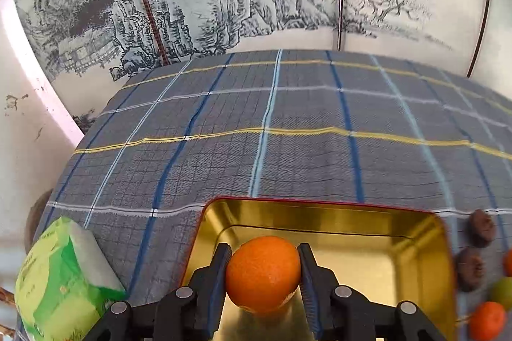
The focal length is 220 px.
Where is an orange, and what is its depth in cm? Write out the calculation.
Position in the image: (263, 273)
Endpoints: (230, 257), (296, 290)
Span in pixels = sqrt((296 - 230)^2 + (290 - 257)^2) = 74 px
Real span: about 3.4 cm
Distance from the camera = focal length * real span / span in pixels = 220 * 3.4 / 74 = 10.1 cm
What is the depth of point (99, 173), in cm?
25.4
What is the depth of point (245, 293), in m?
0.09
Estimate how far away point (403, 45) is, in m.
0.45
